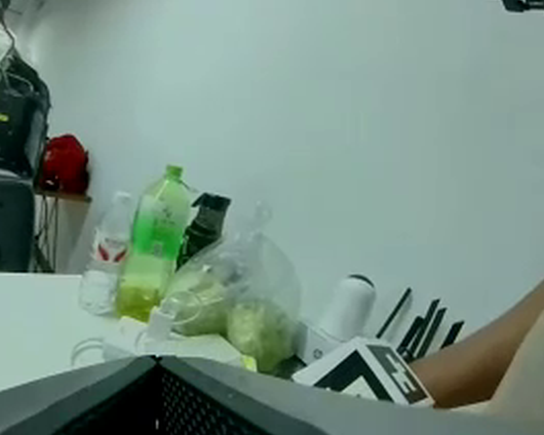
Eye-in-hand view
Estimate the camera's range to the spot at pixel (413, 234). 680 mm
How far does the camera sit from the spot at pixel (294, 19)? 874 mm
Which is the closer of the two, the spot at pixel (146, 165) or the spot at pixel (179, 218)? The spot at pixel (179, 218)
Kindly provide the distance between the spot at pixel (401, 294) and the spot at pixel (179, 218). 485 mm
